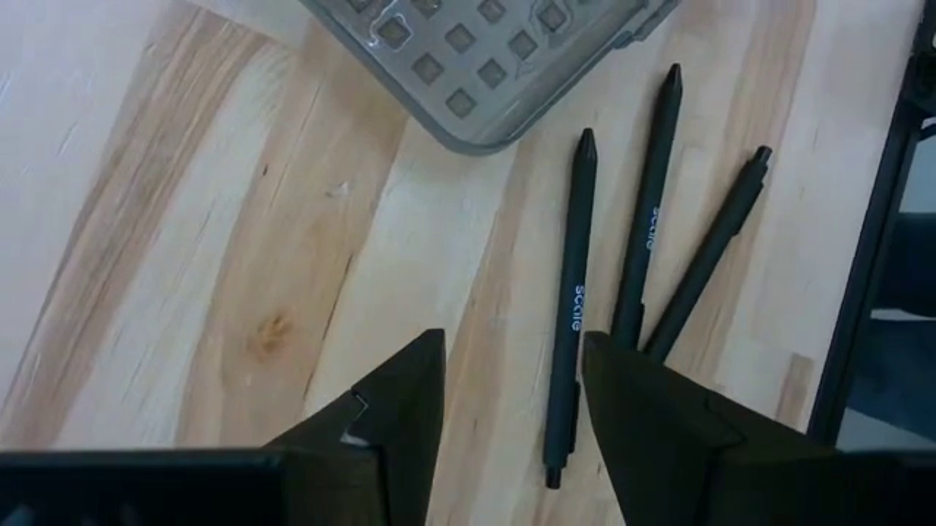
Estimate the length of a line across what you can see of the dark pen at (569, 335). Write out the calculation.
Real size ~ 14.8 cm
Edges: (555, 489), (589, 129)
Size in pixels = sqrt((589 - 555)**2 + (489 - 129)**2) = 362 px
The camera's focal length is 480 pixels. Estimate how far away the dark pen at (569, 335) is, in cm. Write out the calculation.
Distance from the camera = focal length * real size / size in pixels = 480 * 14.8 / 362 = 19.6 cm
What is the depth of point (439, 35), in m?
0.17
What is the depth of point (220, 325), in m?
0.16
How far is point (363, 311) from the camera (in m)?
0.17
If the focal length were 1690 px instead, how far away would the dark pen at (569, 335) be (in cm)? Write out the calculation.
Distance from the camera = focal length * real size / size in pixels = 1690 * 14.8 / 362 = 69.1 cm
